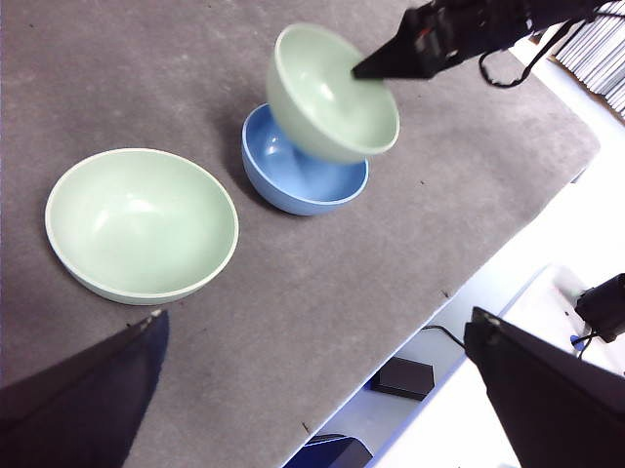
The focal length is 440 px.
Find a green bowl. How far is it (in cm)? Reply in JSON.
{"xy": [142, 224], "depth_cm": 38.9}
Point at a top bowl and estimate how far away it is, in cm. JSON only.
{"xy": [342, 119], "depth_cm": 47.7}
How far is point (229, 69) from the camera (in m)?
0.566
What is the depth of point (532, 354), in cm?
8.9
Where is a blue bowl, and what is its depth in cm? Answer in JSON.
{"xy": [305, 185], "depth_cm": 49.8}
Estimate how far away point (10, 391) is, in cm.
7.2
